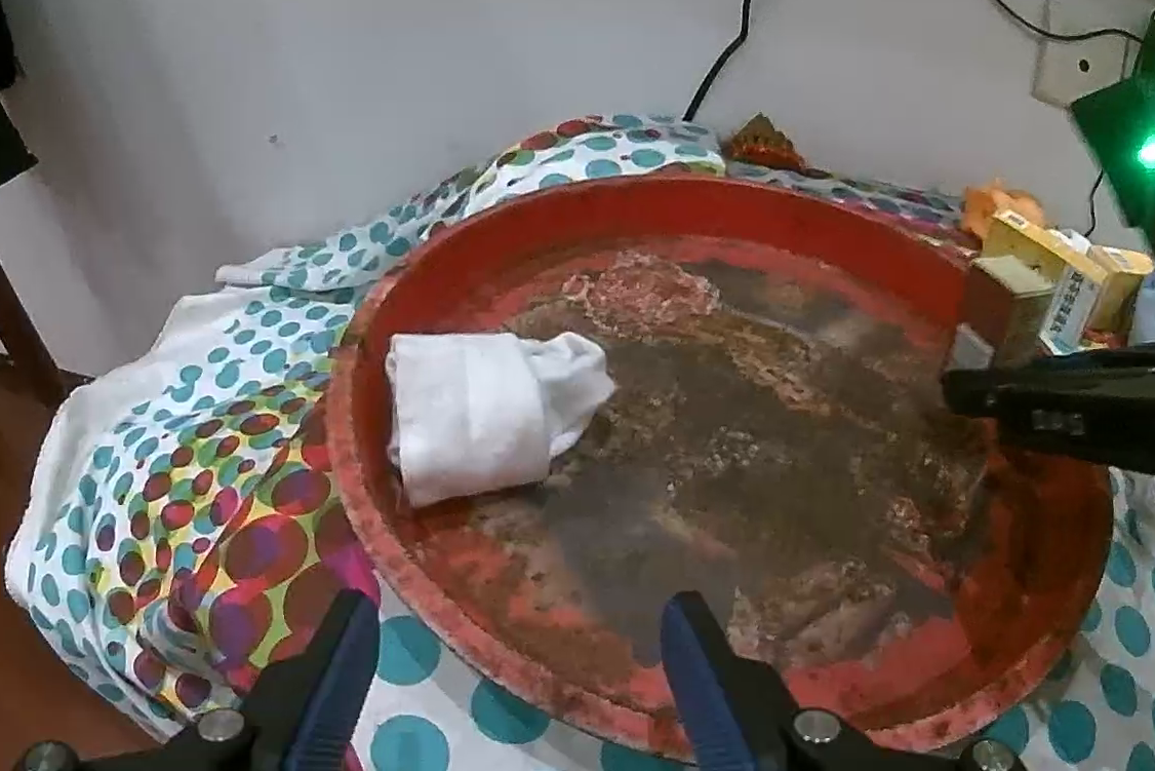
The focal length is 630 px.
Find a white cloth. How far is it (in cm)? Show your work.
Pixel: (485, 412)
Edges: (500, 334), (501, 487)
Size in the image = √((501 − 500)² + (487 − 334)²) = 153 px
Real size ≈ 5.4 cm
Depth = focal length × real size / size in the image = 630 × 5.4 / 153 = 22.2 cm
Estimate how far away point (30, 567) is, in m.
0.38
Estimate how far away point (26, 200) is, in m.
0.86
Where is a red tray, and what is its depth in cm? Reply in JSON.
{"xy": [775, 458], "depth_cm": 23.8}
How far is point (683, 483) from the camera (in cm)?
23.4
